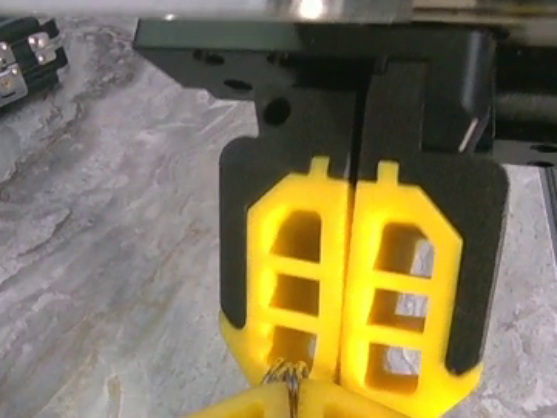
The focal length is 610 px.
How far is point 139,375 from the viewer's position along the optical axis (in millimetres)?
275

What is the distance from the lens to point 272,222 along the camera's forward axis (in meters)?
0.117

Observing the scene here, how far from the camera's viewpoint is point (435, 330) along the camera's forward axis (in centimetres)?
10.8

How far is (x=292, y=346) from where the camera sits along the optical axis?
126 mm

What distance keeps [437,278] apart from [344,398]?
0.033 metres

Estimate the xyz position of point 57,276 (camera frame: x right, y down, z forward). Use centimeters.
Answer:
(-11.7, 3.6, 32.1)

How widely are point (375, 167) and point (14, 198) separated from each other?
316 millimetres

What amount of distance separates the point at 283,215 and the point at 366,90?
2.8cm

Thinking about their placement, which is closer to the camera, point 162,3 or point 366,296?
point 162,3

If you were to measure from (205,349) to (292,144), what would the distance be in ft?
0.619

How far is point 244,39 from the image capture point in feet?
0.370

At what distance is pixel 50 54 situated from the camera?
0.425m

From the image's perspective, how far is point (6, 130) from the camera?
421 millimetres

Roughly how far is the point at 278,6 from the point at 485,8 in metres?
0.066

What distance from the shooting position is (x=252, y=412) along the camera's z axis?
83mm

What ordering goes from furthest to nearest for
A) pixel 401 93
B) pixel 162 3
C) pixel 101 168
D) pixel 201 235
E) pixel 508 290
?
pixel 101 168 → pixel 201 235 → pixel 508 290 → pixel 401 93 → pixel 162 3

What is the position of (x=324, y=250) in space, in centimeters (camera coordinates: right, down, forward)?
(0.9, 0.8, 11.3)

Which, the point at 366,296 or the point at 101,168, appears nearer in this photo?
the point at 366,296

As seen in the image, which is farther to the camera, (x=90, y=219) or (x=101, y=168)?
(x=101, y=168)

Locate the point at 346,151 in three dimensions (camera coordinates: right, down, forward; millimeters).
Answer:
(12, -10, 111)

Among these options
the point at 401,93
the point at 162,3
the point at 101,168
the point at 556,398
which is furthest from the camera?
the point at 101,168

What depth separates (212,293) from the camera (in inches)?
12.04
